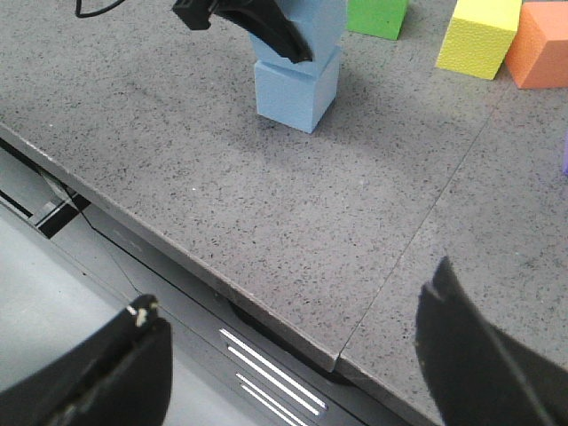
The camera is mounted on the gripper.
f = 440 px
<question>tell me up or down in the wrist image to point at the resting block at [484, 26]</question>
<answer>up</answer>
<question>From this vantage point, how far off is the resting block at [484, 26]? [inches]</question>
<answer>16.5 in</answer>
<question>What lateral offset do the fingertips have to make up to be aligned with the resting block at [484, 26]? [inches]</question>
<answer>right by 7.3 in</answer>
